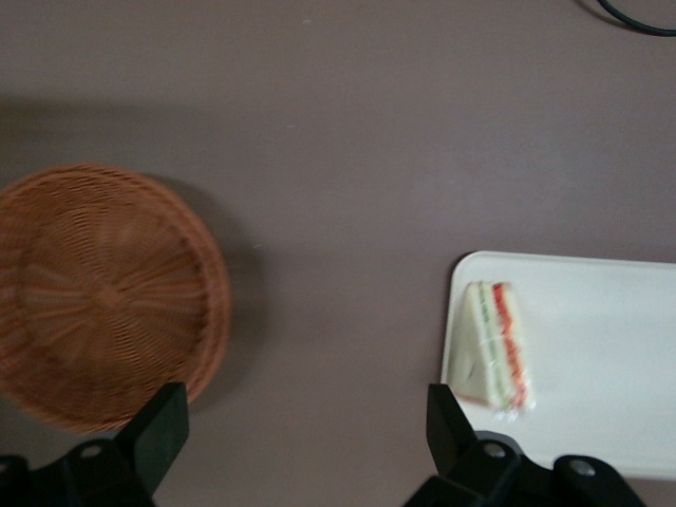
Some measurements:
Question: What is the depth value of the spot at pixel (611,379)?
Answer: 488 mm

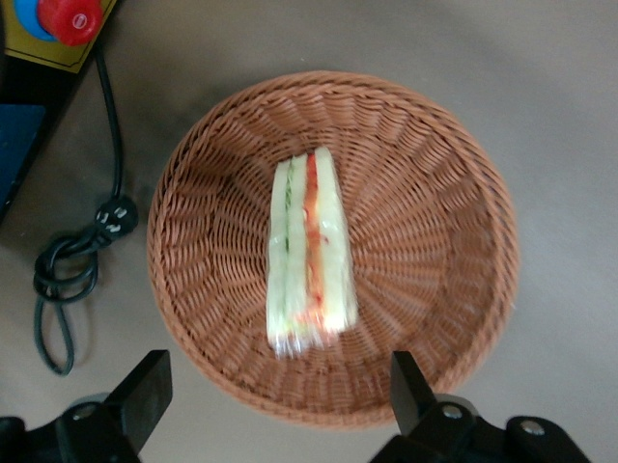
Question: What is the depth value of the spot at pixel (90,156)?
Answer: 362 mm

